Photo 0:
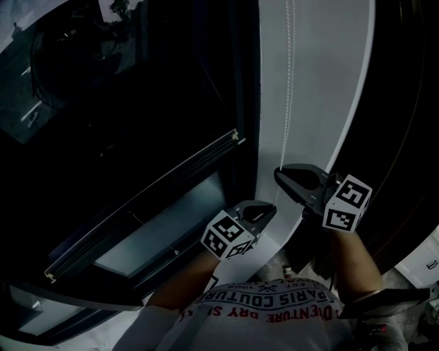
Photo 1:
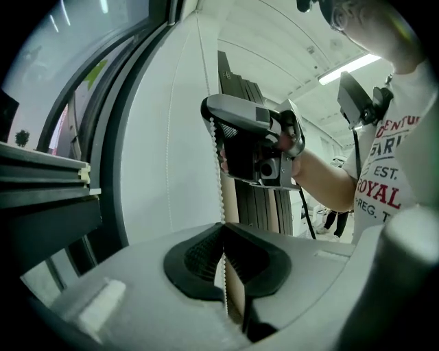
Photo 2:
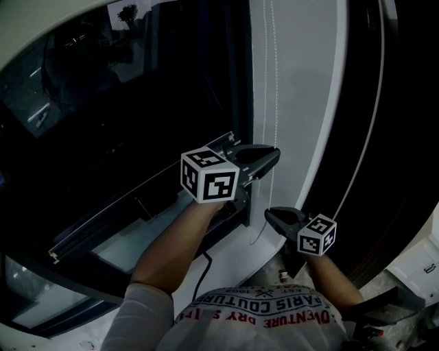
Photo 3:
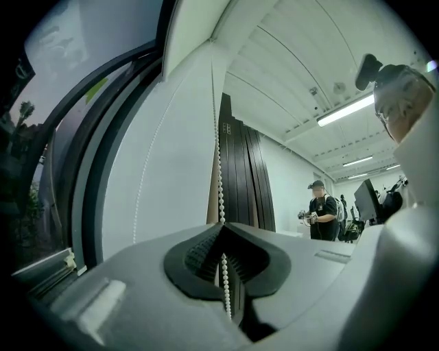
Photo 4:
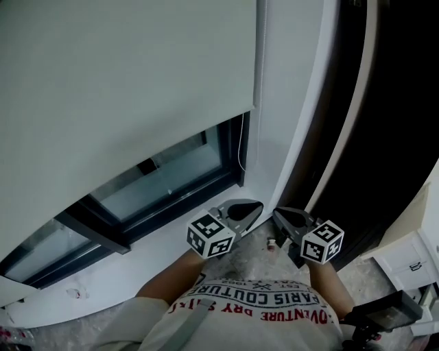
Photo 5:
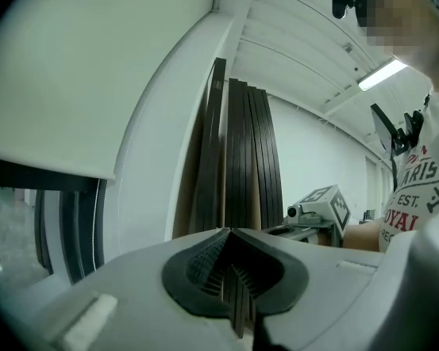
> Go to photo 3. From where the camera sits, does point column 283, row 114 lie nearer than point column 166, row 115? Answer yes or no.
no
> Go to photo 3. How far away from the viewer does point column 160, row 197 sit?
approx. 20.8 cm
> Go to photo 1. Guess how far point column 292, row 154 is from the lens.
approx. 14.4 cm
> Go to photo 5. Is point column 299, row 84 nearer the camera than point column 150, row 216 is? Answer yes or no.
no
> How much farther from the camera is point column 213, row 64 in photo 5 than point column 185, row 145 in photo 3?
22.7 cm
